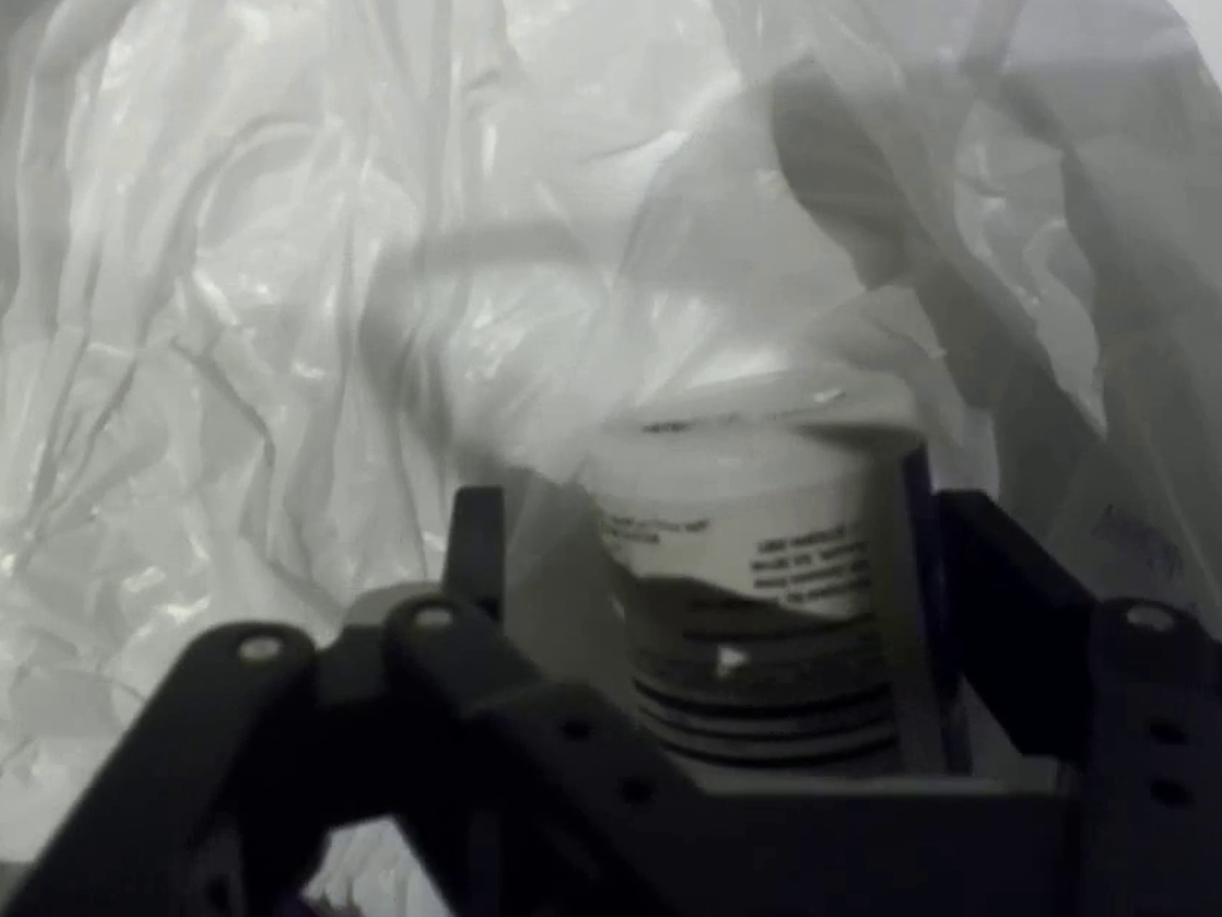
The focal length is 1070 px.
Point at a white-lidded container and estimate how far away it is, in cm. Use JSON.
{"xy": [756, 480], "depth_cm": 12.9}
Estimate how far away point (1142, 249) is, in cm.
13.5
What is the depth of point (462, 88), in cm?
16.8
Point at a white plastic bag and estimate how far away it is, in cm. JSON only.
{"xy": [177, 198], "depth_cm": 17.3}
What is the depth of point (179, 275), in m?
0.17
